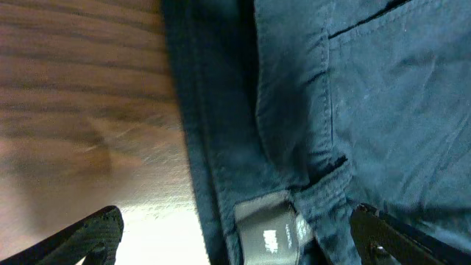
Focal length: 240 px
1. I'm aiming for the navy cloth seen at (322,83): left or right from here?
Confirmed: right.
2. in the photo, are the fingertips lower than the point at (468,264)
No.
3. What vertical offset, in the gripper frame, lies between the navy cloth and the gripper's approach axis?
1.3 in up in the wrist view.
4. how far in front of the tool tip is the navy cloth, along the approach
3.0 in from the fingertips.
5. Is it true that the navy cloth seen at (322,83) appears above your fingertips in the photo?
Yes.
